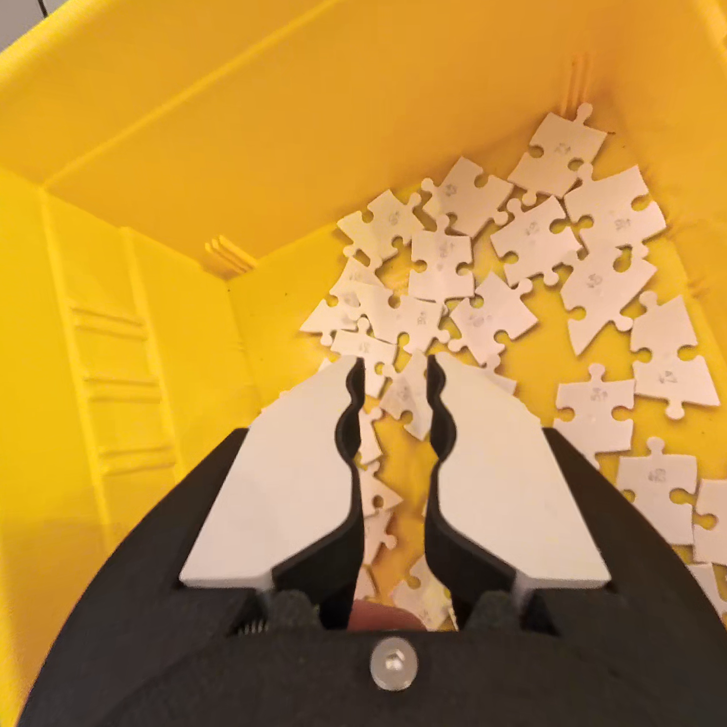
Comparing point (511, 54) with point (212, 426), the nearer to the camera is point (511, 54).
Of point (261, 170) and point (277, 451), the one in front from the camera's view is point (277, 451).
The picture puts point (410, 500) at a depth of 6.2 inches.
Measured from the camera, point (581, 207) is 5.8 inches away.
